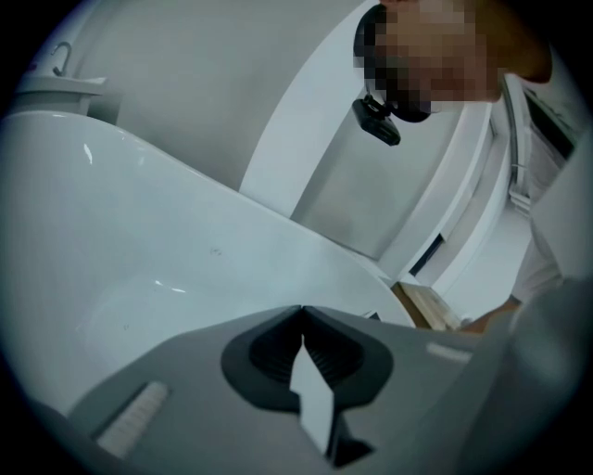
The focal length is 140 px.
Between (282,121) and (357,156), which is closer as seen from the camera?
(282,121)

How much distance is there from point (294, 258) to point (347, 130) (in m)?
0.62

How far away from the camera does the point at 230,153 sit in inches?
19.11

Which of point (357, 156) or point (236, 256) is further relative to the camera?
point (357, 156)

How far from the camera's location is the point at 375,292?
47.4 centimetres

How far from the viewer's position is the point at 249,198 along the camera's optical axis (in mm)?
422

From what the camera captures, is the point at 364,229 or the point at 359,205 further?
the point at 364,229

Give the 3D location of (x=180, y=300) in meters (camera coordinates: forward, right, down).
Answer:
(0.401, -0.442, 0.233)

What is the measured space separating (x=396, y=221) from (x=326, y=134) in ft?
2.59

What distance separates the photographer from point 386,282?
853mm

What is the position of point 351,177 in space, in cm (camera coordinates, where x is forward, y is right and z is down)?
(65.1, 26.7, -30.4)

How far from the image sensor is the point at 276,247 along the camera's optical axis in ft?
1.61

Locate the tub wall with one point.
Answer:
[139, 260]

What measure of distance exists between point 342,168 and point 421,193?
2.237ft

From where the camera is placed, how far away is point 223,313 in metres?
0.46

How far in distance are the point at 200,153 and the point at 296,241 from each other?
53.9cm

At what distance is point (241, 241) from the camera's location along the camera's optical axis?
0.45m

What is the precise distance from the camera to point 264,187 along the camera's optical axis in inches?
17.55
